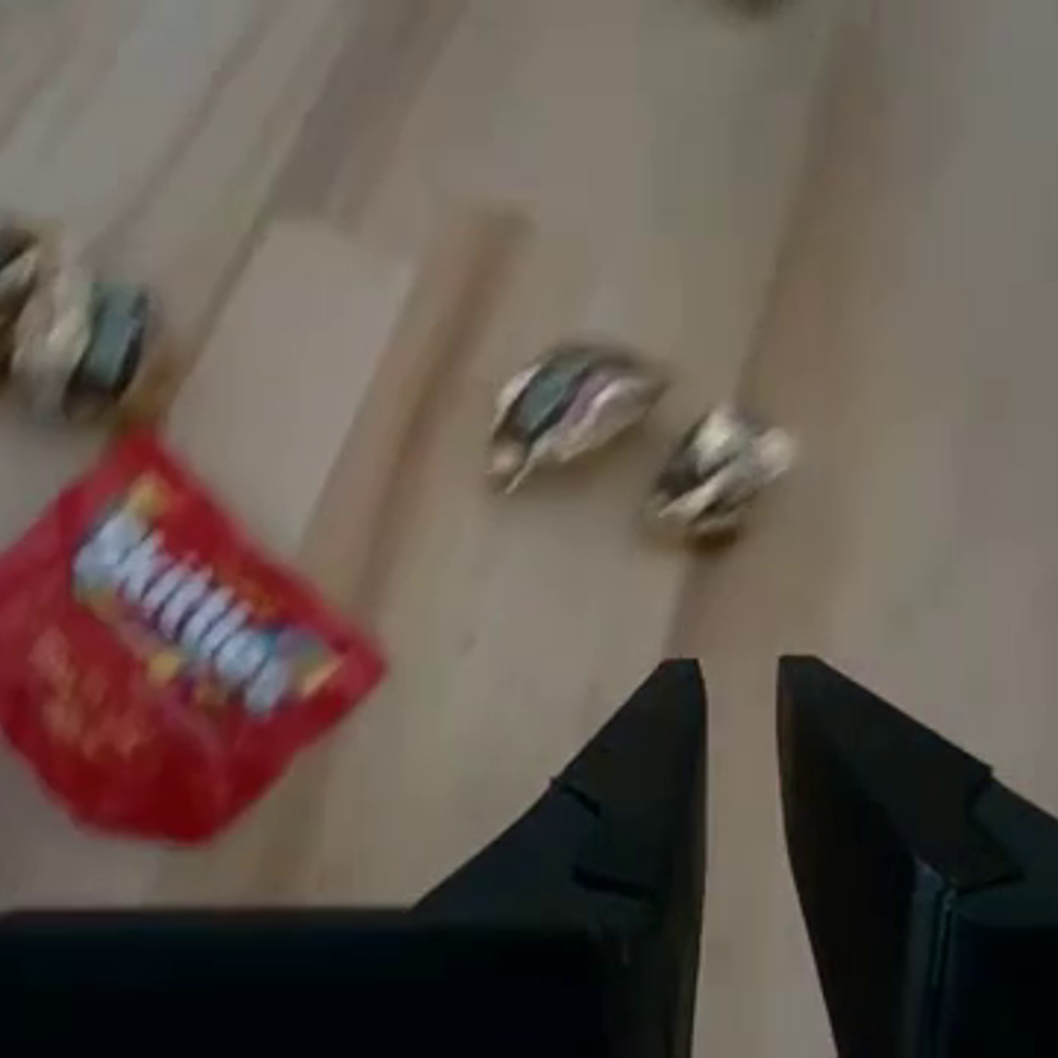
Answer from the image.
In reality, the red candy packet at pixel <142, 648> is 8.0 cm wide.
